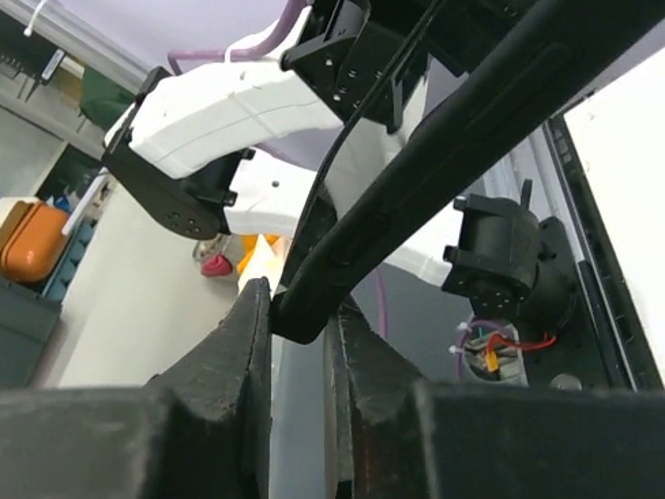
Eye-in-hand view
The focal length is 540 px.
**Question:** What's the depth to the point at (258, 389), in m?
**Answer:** approximately 0.083 metres

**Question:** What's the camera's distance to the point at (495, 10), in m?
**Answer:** approximately 0.128 metres

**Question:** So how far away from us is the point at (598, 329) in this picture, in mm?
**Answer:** approximately 473 millimetres

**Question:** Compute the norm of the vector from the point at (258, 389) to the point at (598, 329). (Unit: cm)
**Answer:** approximately 46.1 centimetres

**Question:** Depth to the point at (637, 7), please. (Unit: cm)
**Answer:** approximately 6.3 centimetres

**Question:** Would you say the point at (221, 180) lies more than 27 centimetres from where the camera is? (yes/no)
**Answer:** yes

